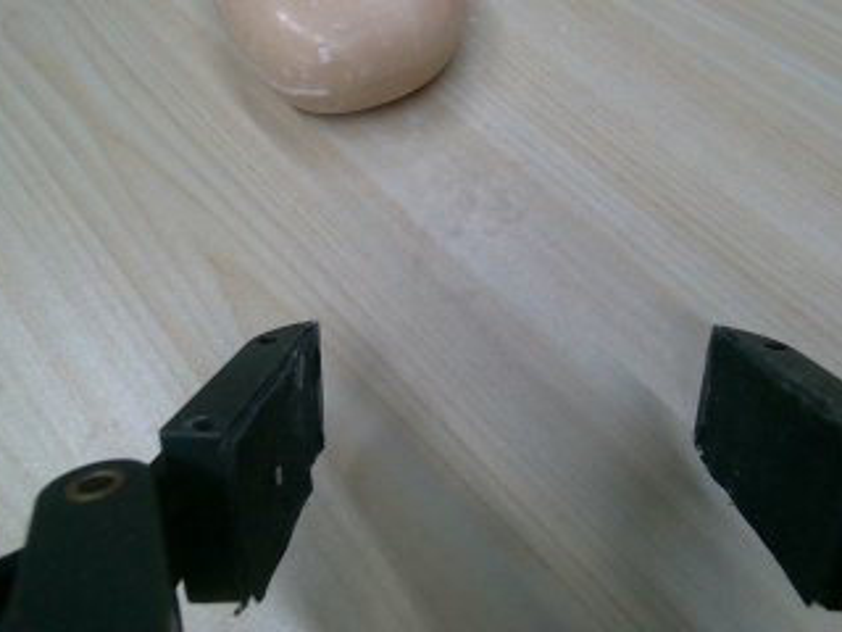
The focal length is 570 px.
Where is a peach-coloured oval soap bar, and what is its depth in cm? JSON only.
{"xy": [346, 53], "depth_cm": 12.3}
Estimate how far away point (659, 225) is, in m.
0.13
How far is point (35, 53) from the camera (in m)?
0.15
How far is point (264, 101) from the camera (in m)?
0.14
